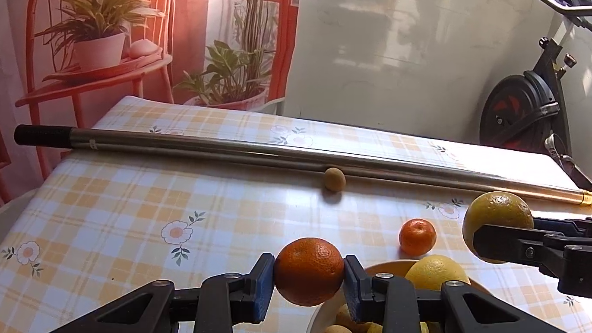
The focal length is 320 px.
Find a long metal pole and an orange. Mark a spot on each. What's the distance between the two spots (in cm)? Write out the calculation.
Long metal pole: at (59, 137), depth ≈ 35.2 cm
Orange: at (308, 267), depth ≈ 13.4 cm
Offset across the image ≈ 36.1 cm
Depth offset = 35.2 − 13.4 = 21.8 cm
Straight-line distance = √(offset across the image² + depth offset²) = √(36.1² + 21.8²) = 42.2 cm
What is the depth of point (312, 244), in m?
0.143
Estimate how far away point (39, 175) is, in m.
0.651
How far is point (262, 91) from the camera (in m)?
1.140
